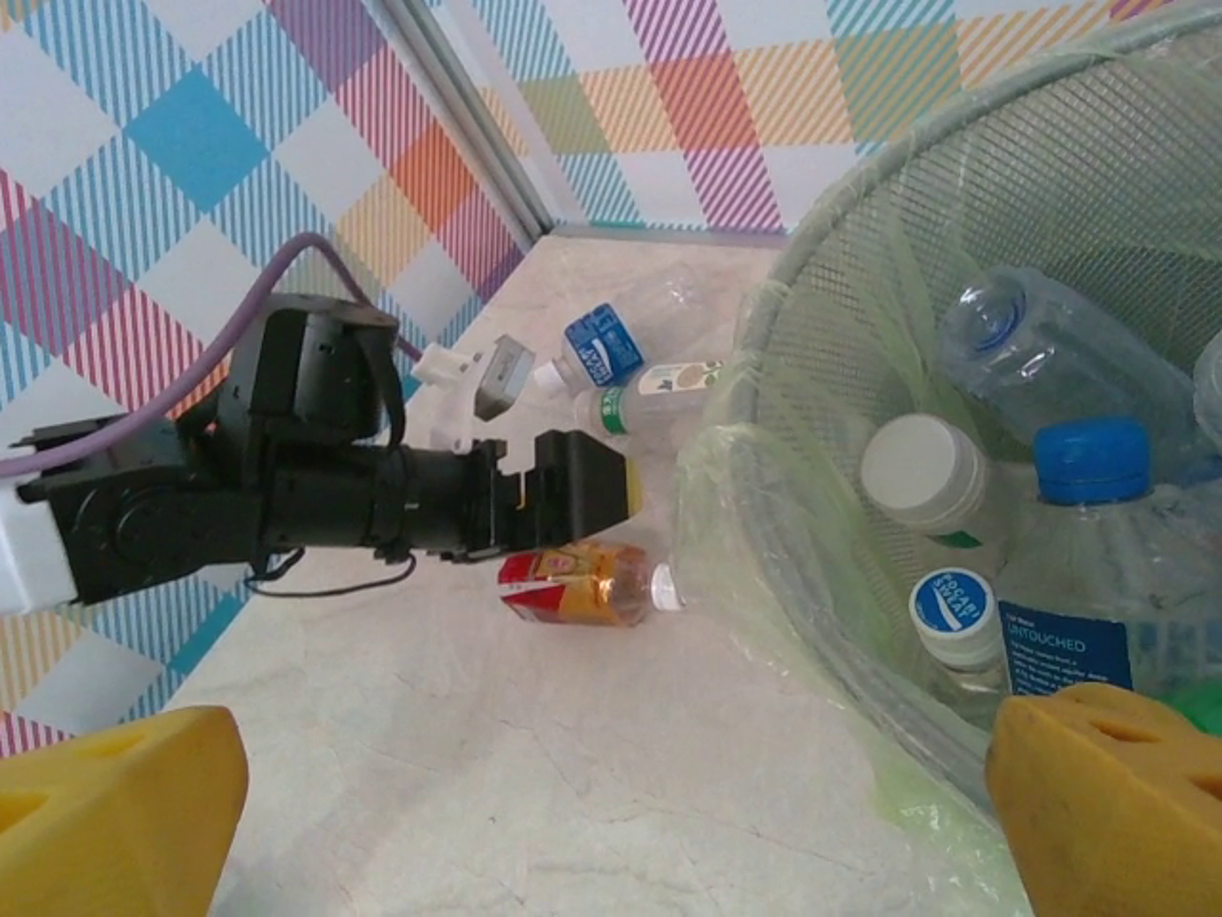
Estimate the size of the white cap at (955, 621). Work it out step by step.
Actual size ≈ 3.6 cm
Endpoints: (945, 570), (965, 670)
Apparent size = √((965 - 945)² + (670 - 570)²) = 102 px
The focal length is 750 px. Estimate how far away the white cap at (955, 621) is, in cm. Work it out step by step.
Distance = focal length · actual size / apparent size = 750 · 3.6 / 102 = 26.5 cm
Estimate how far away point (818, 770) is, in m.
0.41
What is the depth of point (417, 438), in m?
0.76
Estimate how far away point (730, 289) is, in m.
0.69
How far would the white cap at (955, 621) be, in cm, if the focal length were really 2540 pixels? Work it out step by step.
Distance = focal length · actual size / apparent size = 2540 · 3.6 / 102 = 89.6 cm
